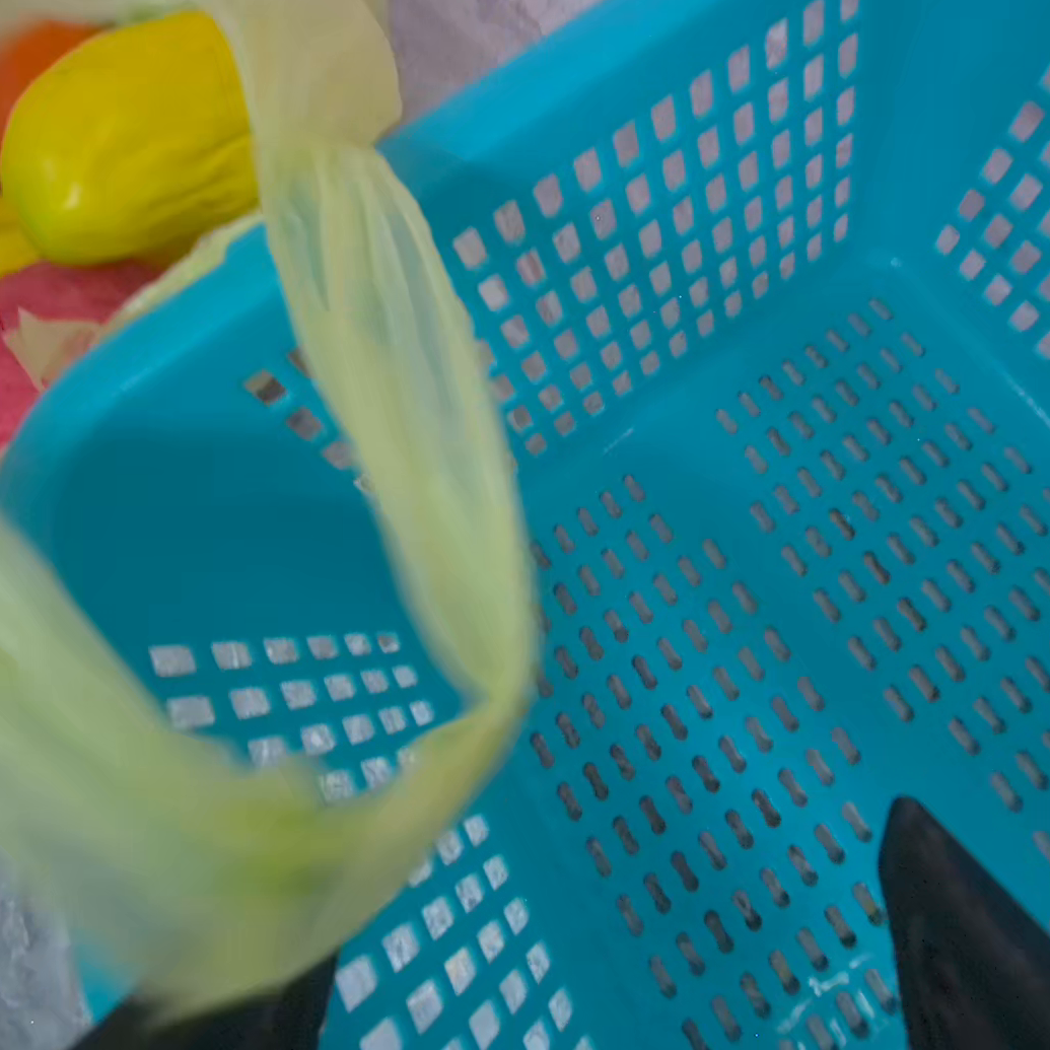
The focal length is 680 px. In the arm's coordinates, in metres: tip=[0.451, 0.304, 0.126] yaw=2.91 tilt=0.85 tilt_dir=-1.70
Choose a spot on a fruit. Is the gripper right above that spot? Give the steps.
Fruit: pixel (124, 141)
Spot straight below the gripper: (645, 790)
Offset right in the picture ≈ -0.144 m
Offset up in the picture ≈ 0.164 m
Picture right, in the arm's axes = (cos(yaw), sin(yaw)) = (cos(2.91), sin(2.91)) = (-0.973, 0.230)
Picture up, in the arm's axes = (-sin(yaw), cos(yaw)) = (-0.230, -0.973)
Move = offset right · picture right + offset up · picture up = -0.144 · (-0.973, 0.230) + 0.164 · (-0.230, -0.973) = (0.102, -0.193) m
New position = tip + move = (0.451, 0.304) + (0.102, -0.193) = (0.553, 0.111) m
Distance to move = √(0.102² + (-0.193)²) = 0.218 m
Lined up (within 0.02 m)? 0.218 ≥ 0.02, so no
